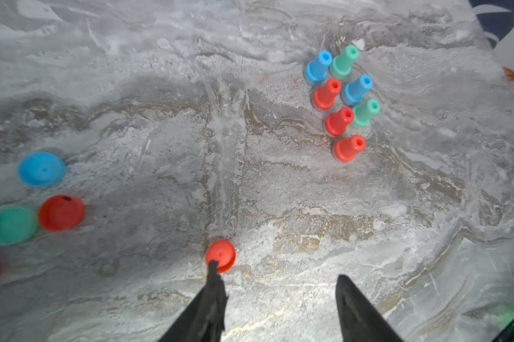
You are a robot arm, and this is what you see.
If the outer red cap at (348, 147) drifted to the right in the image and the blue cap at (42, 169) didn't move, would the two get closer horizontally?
no

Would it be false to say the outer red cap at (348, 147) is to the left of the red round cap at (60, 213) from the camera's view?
yes

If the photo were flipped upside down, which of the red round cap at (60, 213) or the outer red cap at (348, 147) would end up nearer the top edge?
the red round cap

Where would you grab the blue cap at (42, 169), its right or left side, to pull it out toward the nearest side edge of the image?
left

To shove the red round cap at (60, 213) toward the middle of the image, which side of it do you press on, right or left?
left

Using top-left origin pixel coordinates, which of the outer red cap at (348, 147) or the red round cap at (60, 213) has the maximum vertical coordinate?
the red round cap

